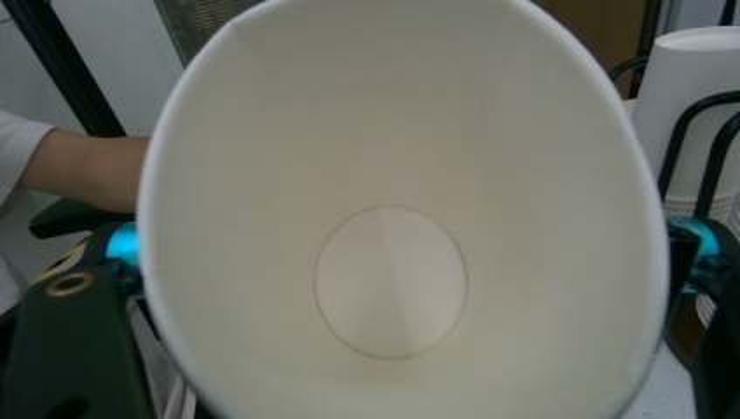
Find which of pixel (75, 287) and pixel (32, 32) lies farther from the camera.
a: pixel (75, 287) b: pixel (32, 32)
b
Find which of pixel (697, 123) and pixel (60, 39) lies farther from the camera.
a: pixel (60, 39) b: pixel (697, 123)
a
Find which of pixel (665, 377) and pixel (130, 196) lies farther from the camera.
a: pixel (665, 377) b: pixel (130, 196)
b
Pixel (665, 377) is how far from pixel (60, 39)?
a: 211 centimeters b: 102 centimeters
b
